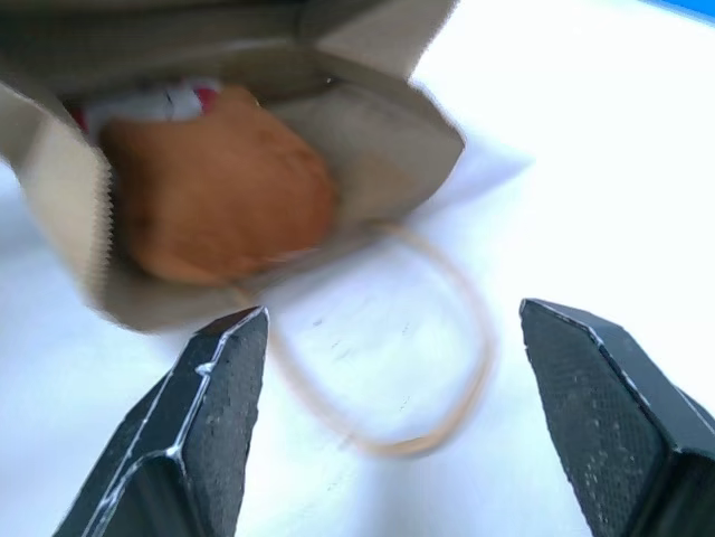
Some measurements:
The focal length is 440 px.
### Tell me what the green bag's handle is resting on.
The bag is brown, not green; its handle rests on a white surface.

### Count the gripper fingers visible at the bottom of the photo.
There are two gripper fingers visible.

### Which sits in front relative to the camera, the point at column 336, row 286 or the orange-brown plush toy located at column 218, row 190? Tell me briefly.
Pretty sure it's the orange-brown plush toy located at column 218, row 190.

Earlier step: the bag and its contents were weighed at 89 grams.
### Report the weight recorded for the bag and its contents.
The recorded weight was 89 grams.

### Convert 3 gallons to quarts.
12 quarts

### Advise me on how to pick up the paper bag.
Grip its handle gently and lift slowly.

